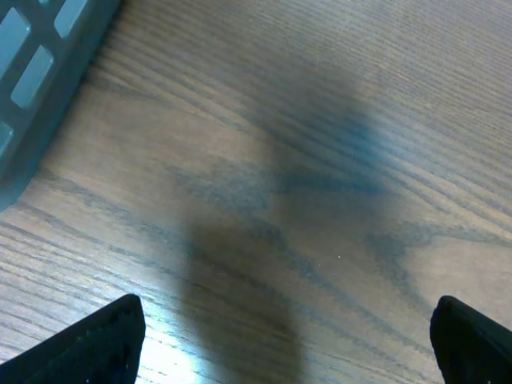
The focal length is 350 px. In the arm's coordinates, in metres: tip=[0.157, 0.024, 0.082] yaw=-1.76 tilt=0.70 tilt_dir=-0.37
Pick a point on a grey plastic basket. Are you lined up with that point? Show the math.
Grey plastic basket: pixel (18, 43)
Where the gripper would land, going straight down: (256, 295)
Offset right in the picture ≈ -0.098 m
Offset up in the picture ≈ 0.097 m
Picture right, in the arm's axes = (cos(yaw), sin(yaw)) = (cos(-1.76), sin(-1.76)) = (-0.188, -0.982)
Picture up, in the arm's axes = (-sin(yaw), cos(yaw)) = (0.982, -0.188)
Move = offset right × picture right + offset up × picture up = -0.098 × (-0.188, -0.982) + 0.097 × (0.982, -0.188) = (0.114, 0.078) m
New position = tip + move = (0.157, 0.024) + (0.114, 0.078) = (0.271, 0.102) m
Distance to move = √(0.114² + 0.078²) = 0.138 m
Lined up (within 0.02 m)? 0.138 ≥ 0.02, so no
